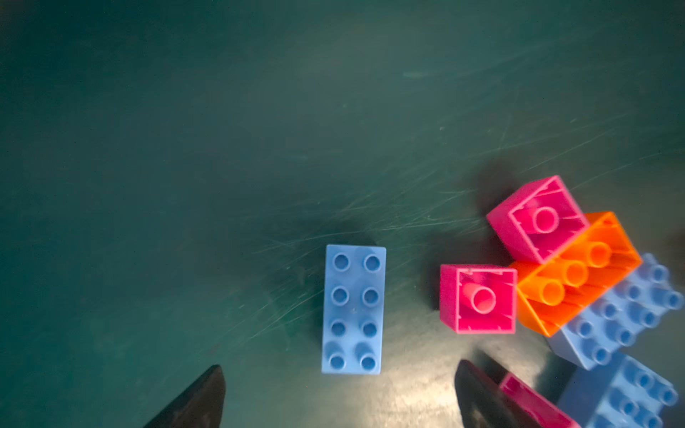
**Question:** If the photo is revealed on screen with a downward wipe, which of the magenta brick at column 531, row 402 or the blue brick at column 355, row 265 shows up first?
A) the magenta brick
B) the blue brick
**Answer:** B)

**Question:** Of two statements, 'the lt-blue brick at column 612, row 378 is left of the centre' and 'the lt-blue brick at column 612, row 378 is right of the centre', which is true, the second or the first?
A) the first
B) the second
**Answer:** B)

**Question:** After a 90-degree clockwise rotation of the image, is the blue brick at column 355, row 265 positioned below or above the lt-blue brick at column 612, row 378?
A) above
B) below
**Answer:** A)

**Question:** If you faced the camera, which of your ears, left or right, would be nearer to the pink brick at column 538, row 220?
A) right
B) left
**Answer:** B)

